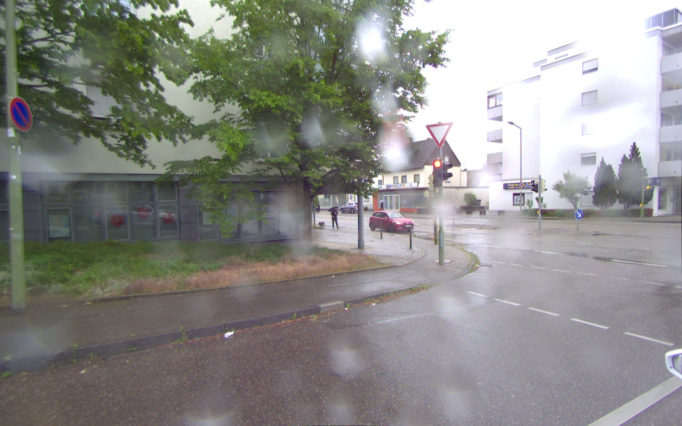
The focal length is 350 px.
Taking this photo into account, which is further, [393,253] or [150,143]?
[393,253]

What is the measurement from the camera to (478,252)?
45.1 feet

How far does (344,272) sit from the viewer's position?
8197mm

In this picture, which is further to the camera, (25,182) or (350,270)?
(25,182)

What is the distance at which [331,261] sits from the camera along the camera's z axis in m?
8.68

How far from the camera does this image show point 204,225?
39.1 ft

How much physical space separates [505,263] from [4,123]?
38.6ft

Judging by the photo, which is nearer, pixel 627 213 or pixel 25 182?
pixel 25 182

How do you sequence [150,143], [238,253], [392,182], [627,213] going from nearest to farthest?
[238,253] → [150,143] → [627,213] → [392,182]

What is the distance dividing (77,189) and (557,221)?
28063mm

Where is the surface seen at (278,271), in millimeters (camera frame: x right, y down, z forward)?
(-1356, 1115, 7318)

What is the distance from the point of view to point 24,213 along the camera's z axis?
359 inches

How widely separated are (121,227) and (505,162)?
138ft

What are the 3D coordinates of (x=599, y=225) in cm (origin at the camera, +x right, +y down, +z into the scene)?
(1579, 58, 2157)

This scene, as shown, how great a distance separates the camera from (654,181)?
29168mm

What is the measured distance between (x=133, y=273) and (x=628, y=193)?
34.9 metres

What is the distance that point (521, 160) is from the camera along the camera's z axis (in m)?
40.8

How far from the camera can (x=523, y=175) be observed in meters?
38.0

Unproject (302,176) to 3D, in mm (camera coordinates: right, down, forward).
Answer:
(-1132, -1020, 9542)

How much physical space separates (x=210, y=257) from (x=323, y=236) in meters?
11.1

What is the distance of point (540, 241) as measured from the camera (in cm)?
1622

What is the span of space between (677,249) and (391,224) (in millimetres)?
15232

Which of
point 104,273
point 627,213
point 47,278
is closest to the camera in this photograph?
point 47,278
